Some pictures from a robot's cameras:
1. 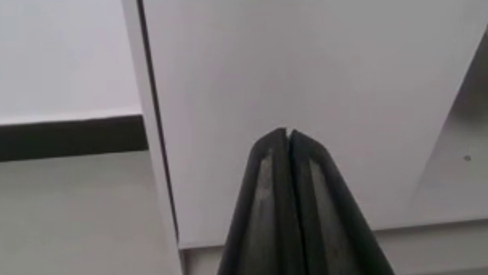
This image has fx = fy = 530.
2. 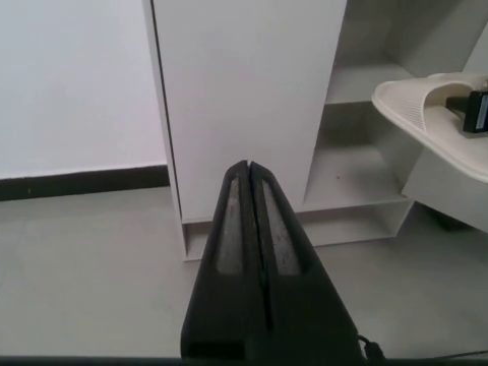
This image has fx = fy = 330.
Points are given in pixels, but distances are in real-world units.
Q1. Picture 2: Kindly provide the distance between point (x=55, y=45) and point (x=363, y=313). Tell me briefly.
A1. That's roughly 74.8cm.

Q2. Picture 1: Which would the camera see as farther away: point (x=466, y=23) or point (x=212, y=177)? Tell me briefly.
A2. Point (x=212, y=177), it's more distant.

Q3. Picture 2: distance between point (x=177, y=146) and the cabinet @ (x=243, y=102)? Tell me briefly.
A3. Roughly 11.1cm in a straight line.

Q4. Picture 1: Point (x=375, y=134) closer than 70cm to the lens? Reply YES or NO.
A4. YES

